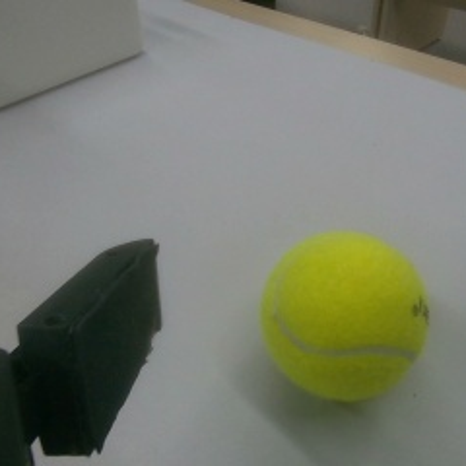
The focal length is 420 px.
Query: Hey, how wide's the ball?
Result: 6.1 cm
